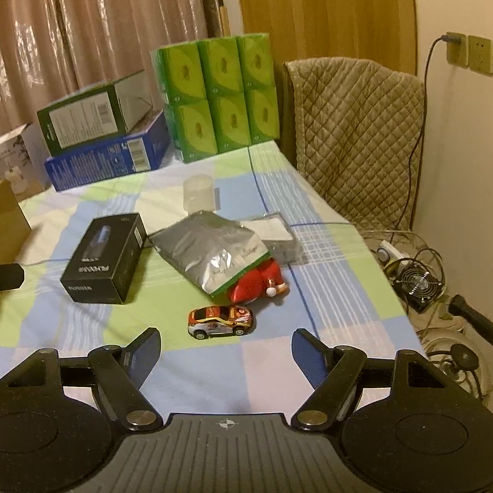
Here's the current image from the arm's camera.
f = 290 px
If I flick the blue box at pixel 137,151 sideways toward whichever left-or-right border of the image is farthest, does it go right or left?
=> right
Which vertical edge of the picture, left or right, is nearest to the blue box at pixel 137,151?
=> left
